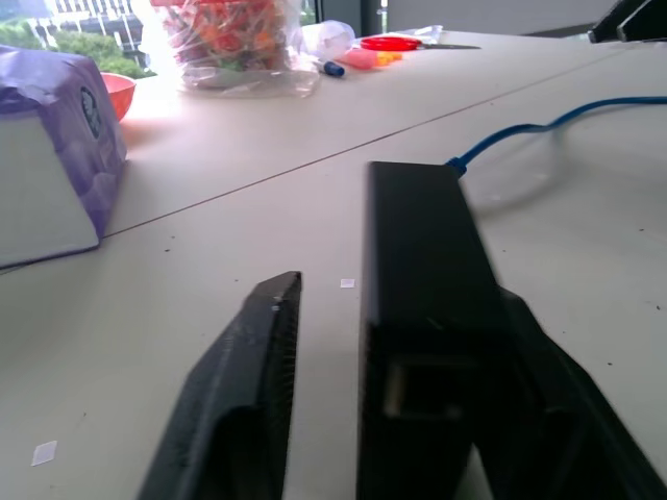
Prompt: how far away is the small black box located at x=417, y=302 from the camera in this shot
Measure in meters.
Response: Its depth is about 0.068m.

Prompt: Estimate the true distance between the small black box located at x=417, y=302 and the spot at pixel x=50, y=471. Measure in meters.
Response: Approximately 0.101m.

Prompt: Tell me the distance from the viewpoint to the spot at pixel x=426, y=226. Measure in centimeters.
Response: Maybe 7.9cm.

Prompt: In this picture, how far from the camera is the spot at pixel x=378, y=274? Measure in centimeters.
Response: It's roughly 7.1cm from the lens.

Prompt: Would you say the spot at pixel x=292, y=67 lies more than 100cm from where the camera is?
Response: no

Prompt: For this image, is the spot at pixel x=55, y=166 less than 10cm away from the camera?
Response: no

